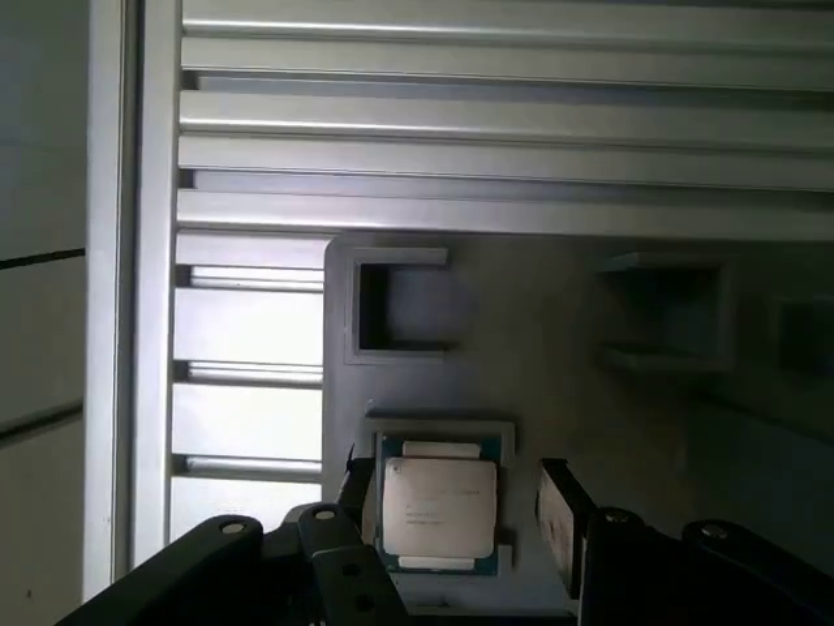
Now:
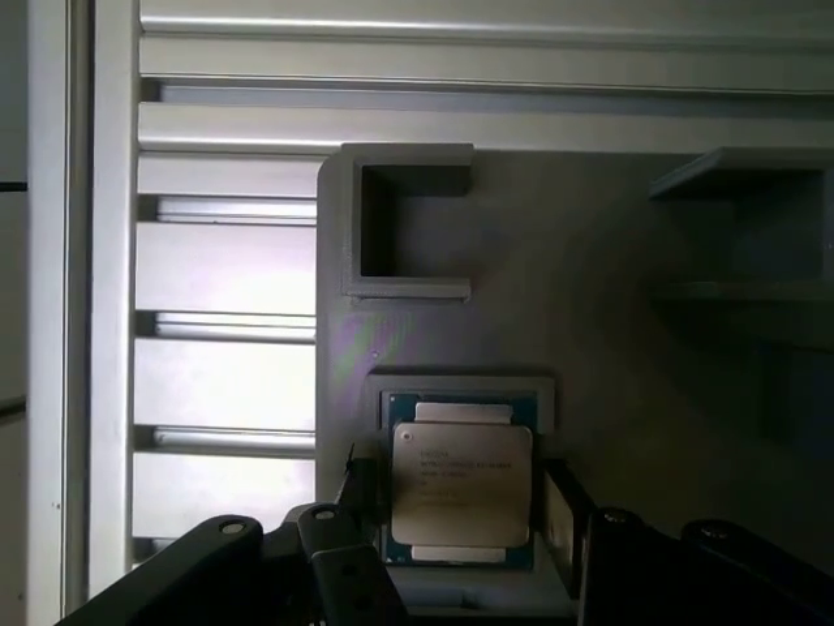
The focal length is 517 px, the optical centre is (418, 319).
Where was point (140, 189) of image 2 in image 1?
[177, 260]
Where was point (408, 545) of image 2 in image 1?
[396, 555]
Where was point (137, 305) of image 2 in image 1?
[175, 355]
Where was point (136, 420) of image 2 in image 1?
[173, 450]
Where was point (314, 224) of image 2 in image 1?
[322, 291]
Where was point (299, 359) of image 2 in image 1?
[308, 401]
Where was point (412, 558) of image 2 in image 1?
[399, 566]
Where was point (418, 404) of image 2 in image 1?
[405, 443]
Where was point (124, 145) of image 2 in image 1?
[165, 225]
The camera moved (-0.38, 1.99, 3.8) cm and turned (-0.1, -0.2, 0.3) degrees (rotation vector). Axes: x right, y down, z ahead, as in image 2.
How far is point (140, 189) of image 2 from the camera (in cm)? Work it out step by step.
In image 1: (177, 260)
Lens distortion: small
With the camera's turn undone = (177, 260) rotated by (0.1, 0.2, -0.3) degrees = (179, 260)
Shift in y = 260 - 189 = 71 px
Pixels from centre = 260 - 319 = -59 px
Depth = (focal length × move down - pixels from centre × move ahead) / shift = (517 × 1.99 - (-59) × 3.8) / 71 = (1028.83 - (-224.2)) / 71 = 1253.03 / 71 = 17.6 cm
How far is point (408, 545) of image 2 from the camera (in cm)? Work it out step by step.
In image 1: (396, 555)
Lens distortion: small
With the camera's turn undone = (396, 555) rotated by (0.1, 0.2, -0.3) degrees = (399, 554)
Shift in x = 399 - 408 = -9 px, too small to triangulate
Depth by eye ≈ 15.8 cm
